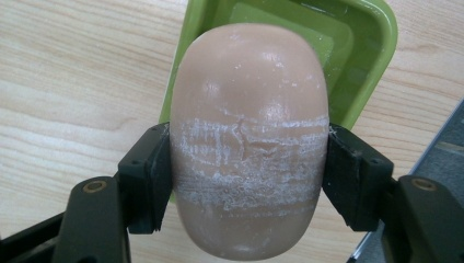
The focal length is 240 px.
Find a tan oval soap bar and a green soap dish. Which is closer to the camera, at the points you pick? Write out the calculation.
Tan oval soap bar: at (250, 116), depth ≈ 6.4 cm
Green soap dish: at (348, 29), depth ≈ 12.5 cm
Depths: 6.4 < 12.5
Closer to the camera: tan oval soap bar
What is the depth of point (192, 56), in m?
0.07
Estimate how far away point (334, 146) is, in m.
0.08
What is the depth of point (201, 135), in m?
0.07
